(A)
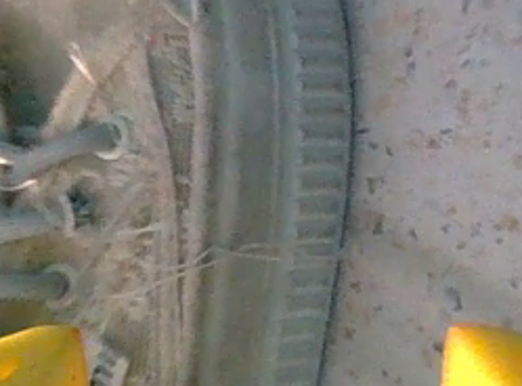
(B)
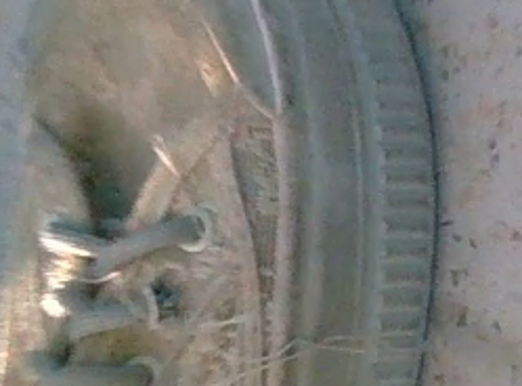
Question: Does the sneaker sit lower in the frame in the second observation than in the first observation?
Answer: yes

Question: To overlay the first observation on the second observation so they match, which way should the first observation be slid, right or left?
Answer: right

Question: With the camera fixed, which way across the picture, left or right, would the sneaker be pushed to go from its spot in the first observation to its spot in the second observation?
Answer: right

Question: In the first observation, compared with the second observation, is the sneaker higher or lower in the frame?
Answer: higher

